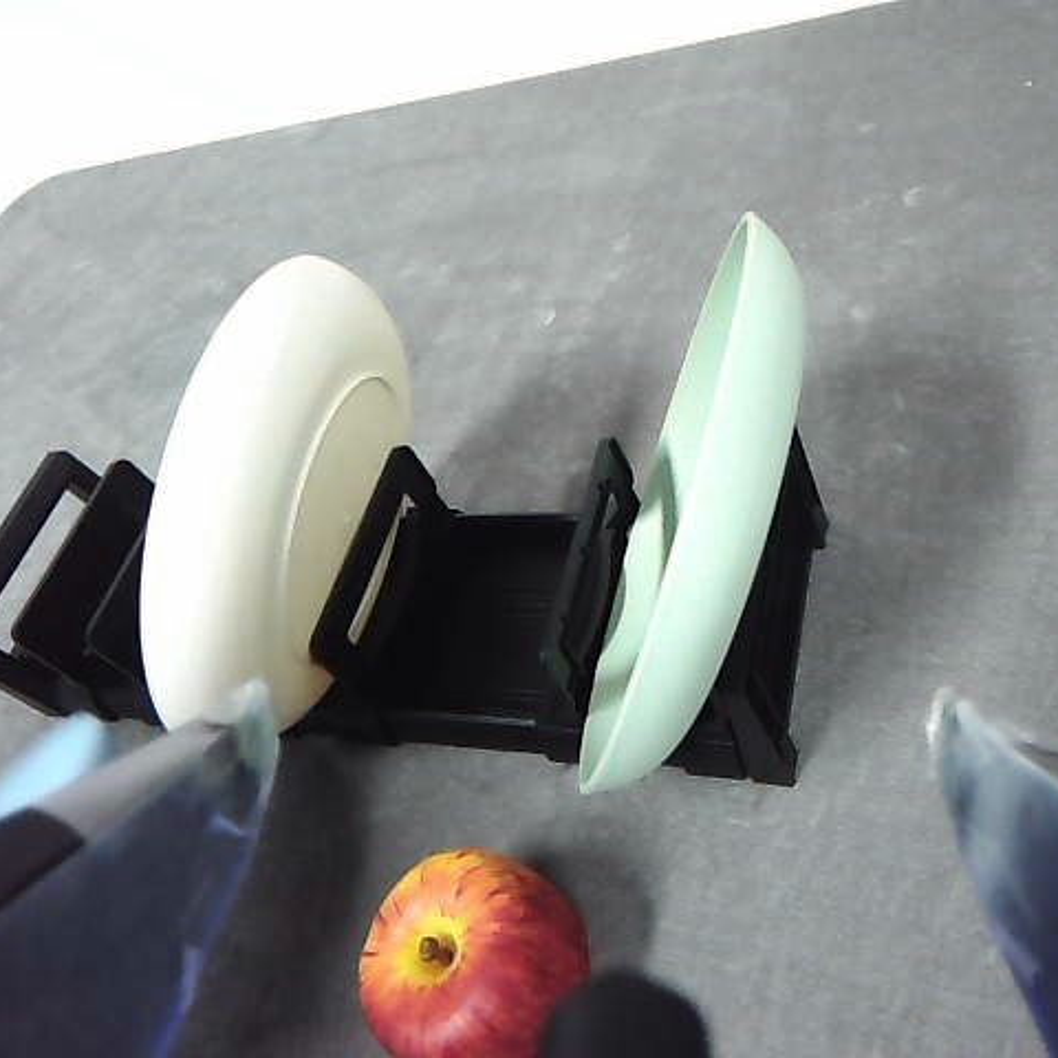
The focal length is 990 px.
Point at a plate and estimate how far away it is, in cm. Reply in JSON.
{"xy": [702, 527], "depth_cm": 25.0}
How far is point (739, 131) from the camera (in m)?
0.635
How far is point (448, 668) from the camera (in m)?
0.464
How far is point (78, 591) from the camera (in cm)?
49.4
